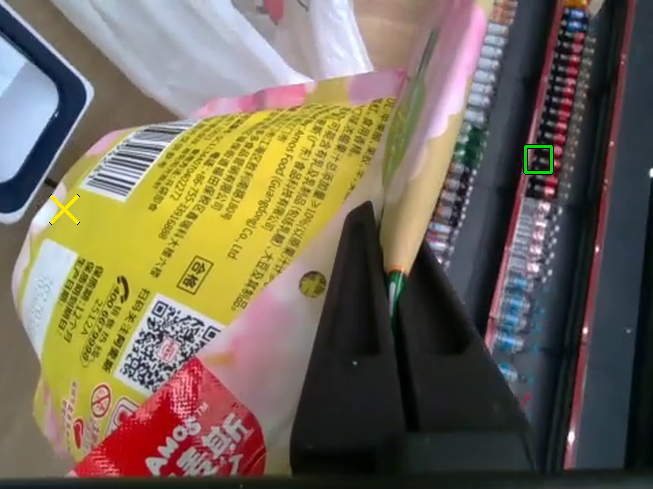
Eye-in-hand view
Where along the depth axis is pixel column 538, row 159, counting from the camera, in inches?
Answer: 73.7 in
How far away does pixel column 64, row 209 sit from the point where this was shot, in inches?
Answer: 5.6 in
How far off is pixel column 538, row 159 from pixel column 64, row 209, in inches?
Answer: 79.4 in
